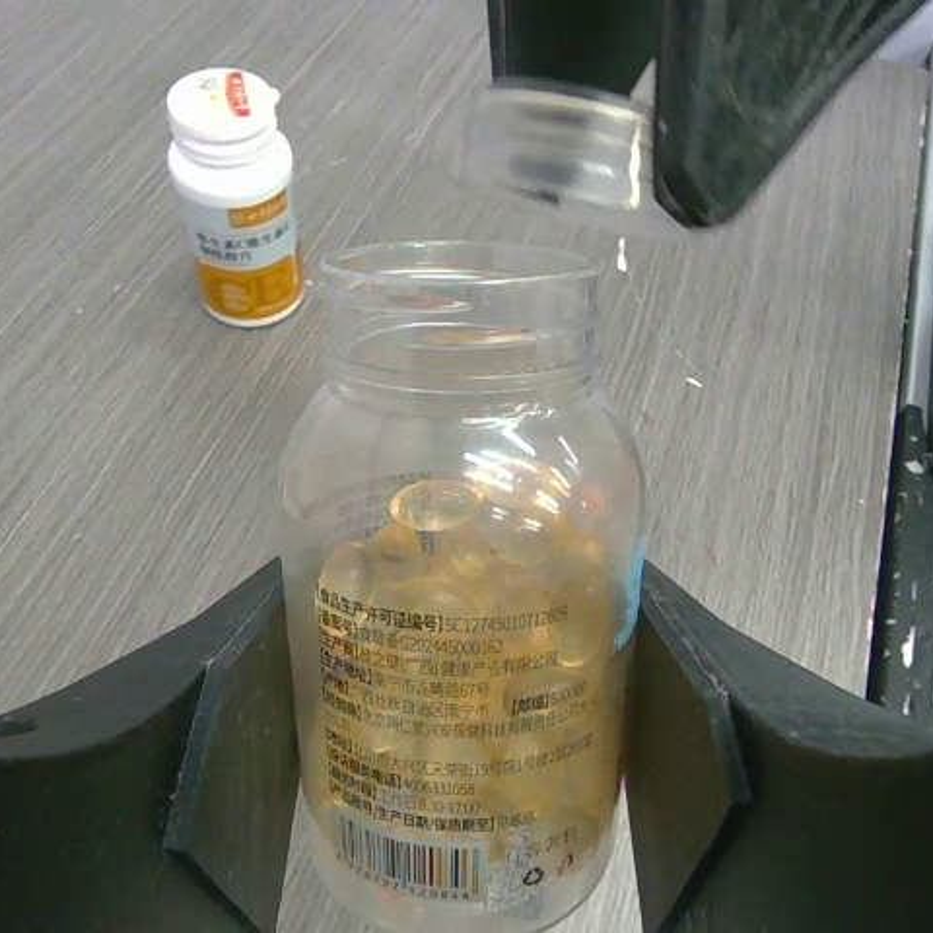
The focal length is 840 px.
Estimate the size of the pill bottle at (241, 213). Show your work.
Real size: about 11.0 cm
Edge pixels: (210, 71), (266, 325)
Size in the image = sqrt((266 - 210)^2 + (325 - 71)^2) = 260 px
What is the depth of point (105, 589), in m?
0.319
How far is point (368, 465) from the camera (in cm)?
9.5
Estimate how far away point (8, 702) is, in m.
0.293
